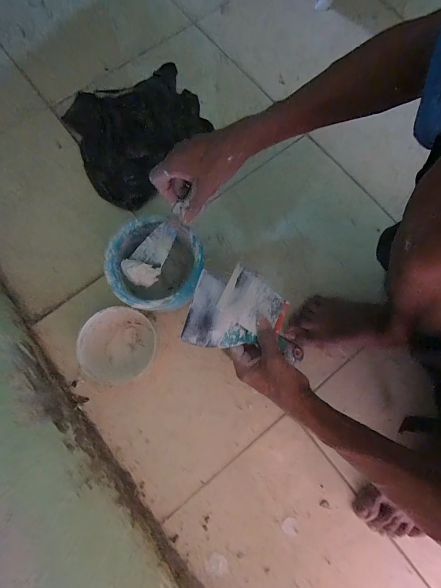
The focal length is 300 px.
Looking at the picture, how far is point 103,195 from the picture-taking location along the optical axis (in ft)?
1.962

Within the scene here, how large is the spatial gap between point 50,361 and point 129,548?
30.8 centimetres

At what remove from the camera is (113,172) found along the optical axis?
595 millimetres

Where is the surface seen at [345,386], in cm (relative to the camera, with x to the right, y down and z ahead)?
(21.3, 15.9, 50.5)

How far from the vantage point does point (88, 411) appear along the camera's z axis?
0.499m

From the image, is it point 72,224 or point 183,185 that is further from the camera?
point 72,224

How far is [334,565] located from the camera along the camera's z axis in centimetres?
45.5

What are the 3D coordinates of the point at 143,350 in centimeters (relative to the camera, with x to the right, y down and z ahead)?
(-13.5, 9.9, 52.1)

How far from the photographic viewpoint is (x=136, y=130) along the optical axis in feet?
1.934

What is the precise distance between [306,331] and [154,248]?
0.291 metres

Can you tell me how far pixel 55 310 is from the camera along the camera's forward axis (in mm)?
534

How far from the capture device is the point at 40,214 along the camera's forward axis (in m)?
0.589

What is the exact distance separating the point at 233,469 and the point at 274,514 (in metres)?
0.092

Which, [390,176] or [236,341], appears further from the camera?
[390,176]

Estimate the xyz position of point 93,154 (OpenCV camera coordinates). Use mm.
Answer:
(-259, -285, 604)

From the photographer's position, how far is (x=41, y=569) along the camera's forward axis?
25.9cm

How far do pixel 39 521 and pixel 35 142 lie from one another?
66.9cm

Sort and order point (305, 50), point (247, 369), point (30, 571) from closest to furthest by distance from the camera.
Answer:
point (30, 571) < point (247, 369) < point (305, 50)

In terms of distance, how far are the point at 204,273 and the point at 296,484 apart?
37.8 centimetres

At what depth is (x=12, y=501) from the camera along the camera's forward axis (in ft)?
0.913

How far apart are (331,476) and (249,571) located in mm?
188

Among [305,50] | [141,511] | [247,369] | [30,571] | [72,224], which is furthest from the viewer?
[305,50]

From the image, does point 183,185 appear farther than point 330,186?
No
